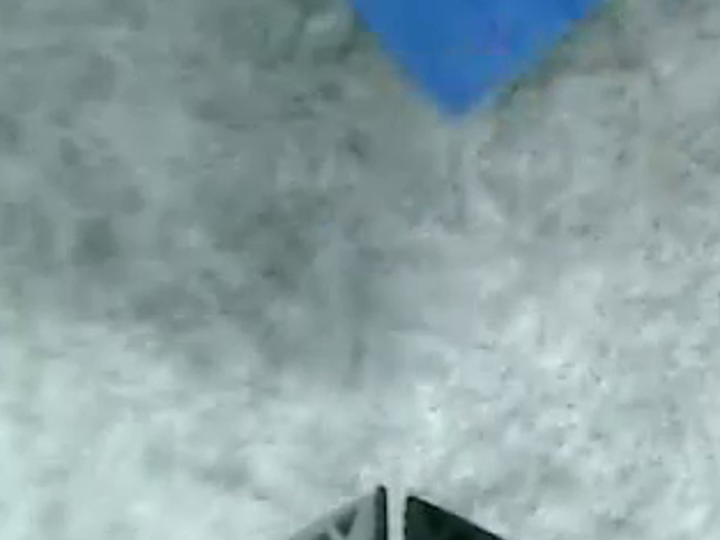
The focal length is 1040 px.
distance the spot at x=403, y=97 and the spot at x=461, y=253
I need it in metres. 0.022 m.
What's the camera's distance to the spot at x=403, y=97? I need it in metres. 0.130 m.
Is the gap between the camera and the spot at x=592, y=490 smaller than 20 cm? Yep.
